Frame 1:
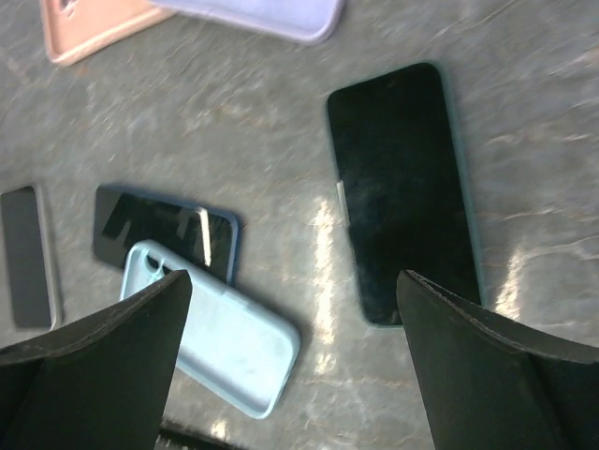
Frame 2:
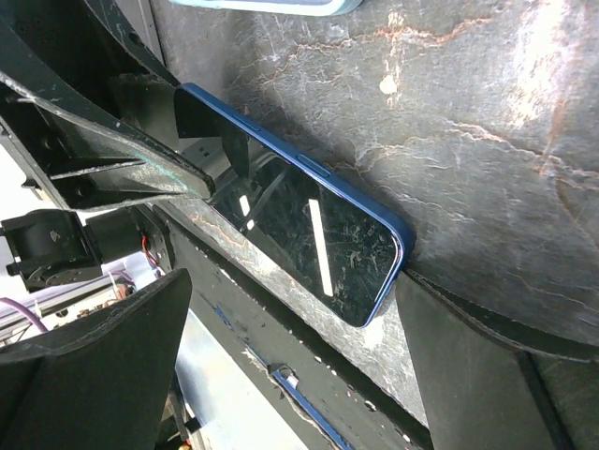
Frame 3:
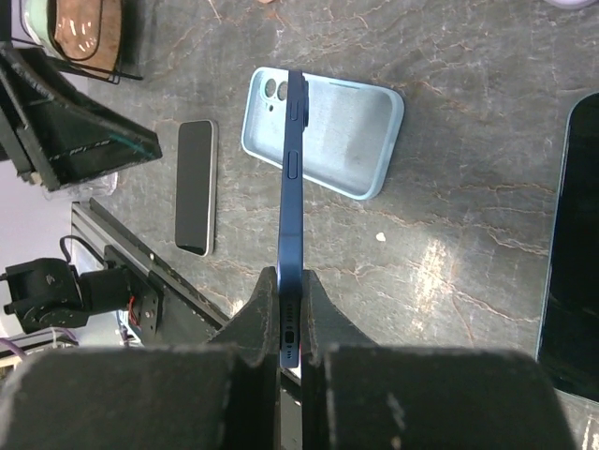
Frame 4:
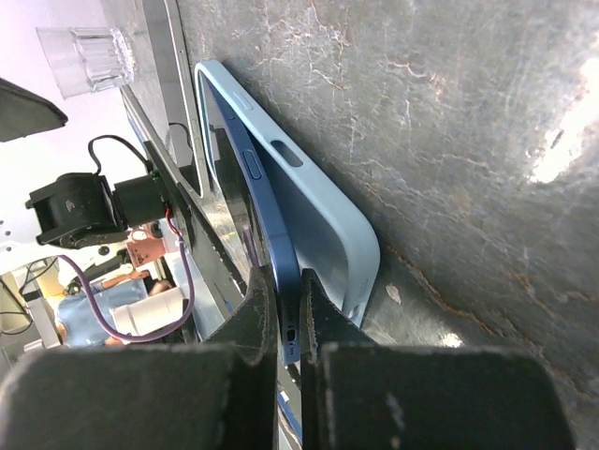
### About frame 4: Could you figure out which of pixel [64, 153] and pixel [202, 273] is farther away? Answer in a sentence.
It would be pixel [64, 153].

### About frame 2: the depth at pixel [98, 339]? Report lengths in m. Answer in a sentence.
I'd estimate 0.081 meters.

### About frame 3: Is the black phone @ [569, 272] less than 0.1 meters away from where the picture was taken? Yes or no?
no

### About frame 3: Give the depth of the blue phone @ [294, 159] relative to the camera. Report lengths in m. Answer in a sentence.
It's roughly 0.140 meters from the lens.

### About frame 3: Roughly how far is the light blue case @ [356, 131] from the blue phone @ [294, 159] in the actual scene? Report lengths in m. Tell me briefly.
Just about 0.139 meters.

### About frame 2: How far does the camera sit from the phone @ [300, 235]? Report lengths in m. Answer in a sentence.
Its depth is about 0.179 meters.

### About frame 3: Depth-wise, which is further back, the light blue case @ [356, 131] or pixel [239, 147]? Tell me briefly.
Pixel [239, 147], by depth.

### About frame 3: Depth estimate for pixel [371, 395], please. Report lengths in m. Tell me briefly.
Looks like 0.032 meters.

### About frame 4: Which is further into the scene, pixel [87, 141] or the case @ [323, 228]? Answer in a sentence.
The farther one is pixel [87, 141].

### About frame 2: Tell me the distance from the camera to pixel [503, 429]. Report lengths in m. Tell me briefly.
Looks like 0.074 meters.

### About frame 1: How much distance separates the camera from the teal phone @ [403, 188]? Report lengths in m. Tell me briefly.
Close to 0.208 meters.

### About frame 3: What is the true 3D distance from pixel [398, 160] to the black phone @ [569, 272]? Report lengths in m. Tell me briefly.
0.115 meters or so.

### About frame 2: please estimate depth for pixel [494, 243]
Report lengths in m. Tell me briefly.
Approximately 0.115 meters.

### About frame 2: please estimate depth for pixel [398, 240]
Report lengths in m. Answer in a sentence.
It's about 0.136 meters away.

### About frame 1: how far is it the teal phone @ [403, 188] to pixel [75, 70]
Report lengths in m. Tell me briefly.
Close to 0.314 meters.

